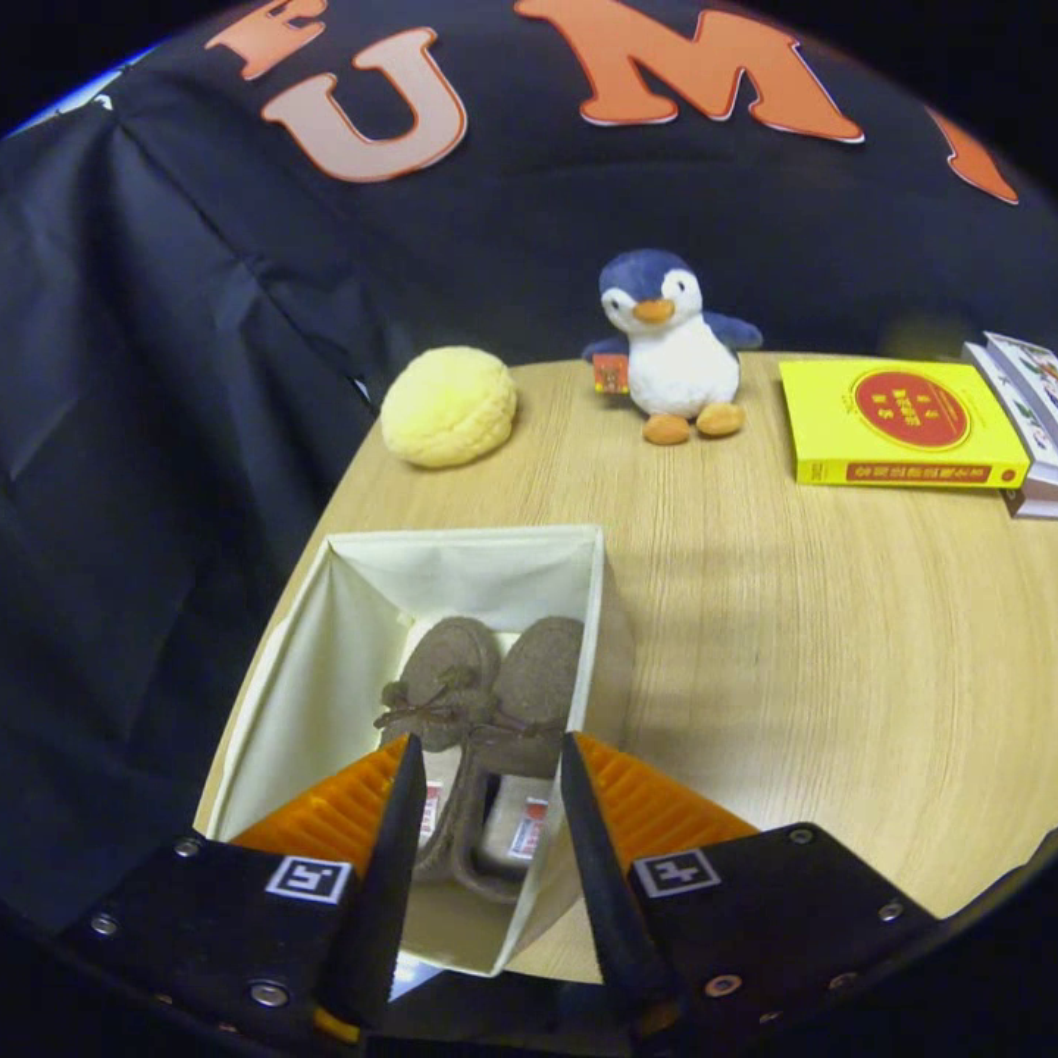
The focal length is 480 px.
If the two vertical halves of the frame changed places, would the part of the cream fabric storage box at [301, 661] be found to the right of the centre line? Yes
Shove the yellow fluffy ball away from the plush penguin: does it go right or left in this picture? Left
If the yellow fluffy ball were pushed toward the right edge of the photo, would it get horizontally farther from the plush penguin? No
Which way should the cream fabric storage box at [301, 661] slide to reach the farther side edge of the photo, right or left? Right
